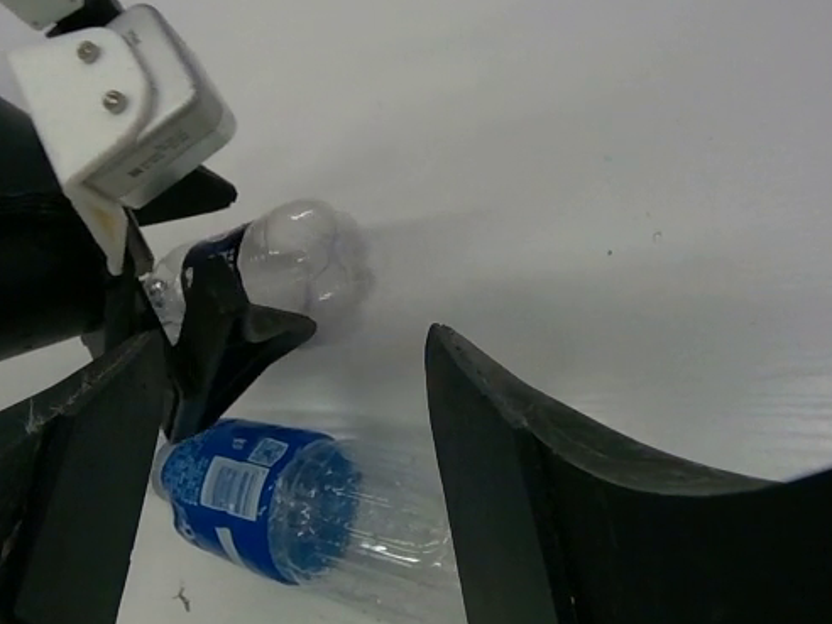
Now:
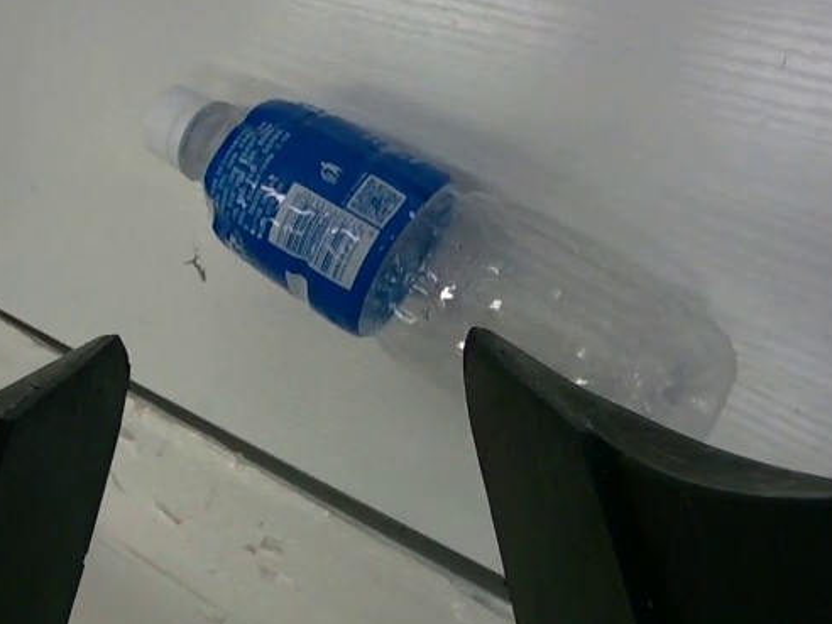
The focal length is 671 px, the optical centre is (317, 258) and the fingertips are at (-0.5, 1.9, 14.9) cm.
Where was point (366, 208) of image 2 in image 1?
[261, 458]
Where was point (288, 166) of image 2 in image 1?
[211, 447]
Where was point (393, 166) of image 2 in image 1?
[284, 432]
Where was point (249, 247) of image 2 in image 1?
[193, 522]
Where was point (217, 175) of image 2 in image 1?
[168, 468]
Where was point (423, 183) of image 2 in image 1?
[304, 438]
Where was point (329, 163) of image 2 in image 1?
[239, 438]
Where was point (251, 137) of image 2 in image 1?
[190, 439]
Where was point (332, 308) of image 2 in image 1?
[252, 550]
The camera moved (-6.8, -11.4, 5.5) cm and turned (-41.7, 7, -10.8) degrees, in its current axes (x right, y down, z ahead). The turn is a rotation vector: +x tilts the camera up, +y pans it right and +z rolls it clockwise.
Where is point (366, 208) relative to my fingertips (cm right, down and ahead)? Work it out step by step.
Same point in image 1: (261, 458)
Lens distortion: small
Without the rotation = (261, 458) rotated by (41.7, -7, 10.8) degrees = (178, -80)
Disparity in y = -80 − 208 = -288 px
Pixels from centre = -80 − 258 = -338 px
Depth = (focal length × move down − pixels from centre × move ahead) / disparity = (671 × (-11.4) − (-338) × 5.5) / (-288) = (-7649.4 − (-1859)) / (-288) = -5790.4 / (-288) = 20.1 cm
Right of the camera = (x − centre x) × depth / focal length = (366 − 317) × 20.1 / 671 = 1.5 cm
Down from the camera = (y − centre y) × depth / focal length = (208 − 258) × 20.1 / 671 = -1.5 cm
From the fingertips = (right, down, depth) − fingertips = (1.5, -1.5, 20.1) − (-0.5, 1.9, 14.9) = (2.0, -3.4, 5.2) cm
Between the fingers? no
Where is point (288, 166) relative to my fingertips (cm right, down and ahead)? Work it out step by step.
Same point in image 1: (211, 447)
Lens distortion: small
Without the rotation = (211, 447) rotated by (41.7, -7, 10.8) degrees = (122, -105)
Disparity in y = -105 − 166 = -271 px
Pixels from centre = -105 − 258 = -363 px
Depth = (focal length × move down − pixels from centre × move ahead) / disparity = (671 × (-11.4) − (-363) × 5.5) / (-271) = (-7649.4 − (-1996.5)) / (-271) = -5652.9 / (-271) = 20.9 cm
Right of the camera = (x − centre x) × depth / focal length = (288 − 317) × 20.9 / 671 = -0.9 cm
Down from the camera = (y − centre y) × depth / focal length = (166 − 258) × 20.9 / 671 = -2.9 cm
From the fingertips = (right, down, depth) − fingertips = (-0.9, -2.9, 20.9) − (-0.5, 1.9, 14.9) = (-0.4, -4.8, 6.0) cm
Between the fingers? no
